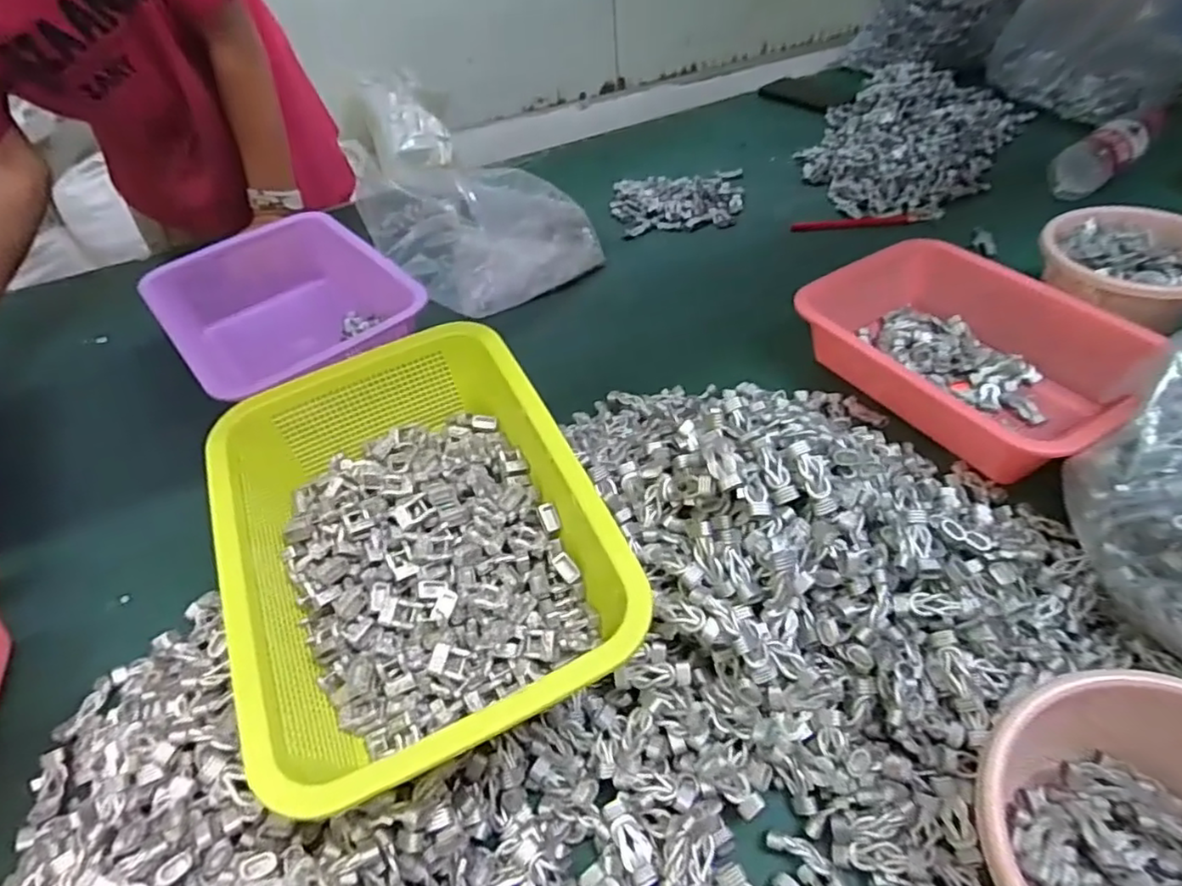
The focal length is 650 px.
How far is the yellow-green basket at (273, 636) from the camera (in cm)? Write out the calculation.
Endpoints: (243, 767), (643, 567)
Actual size: about 26.2 cm
Size in pixels = sqrt((643 - 243)^2 + (767 - 567)^2) = 447 px
Depth = focal length * actual size / size in pixels = 650 * 26.2 / 447 = 38.1 cm
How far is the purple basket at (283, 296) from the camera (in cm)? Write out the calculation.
Endpoints: (173, 346), (391, 260)
Actual size: about 26.3 cm
Size in pixels = sqrt((391 - 173)^2 + (346 - 260)^2) = 234 px
Depth = focal length * actual size / size in pixels = 650 * 26.3 / 234 = 73.1 cm
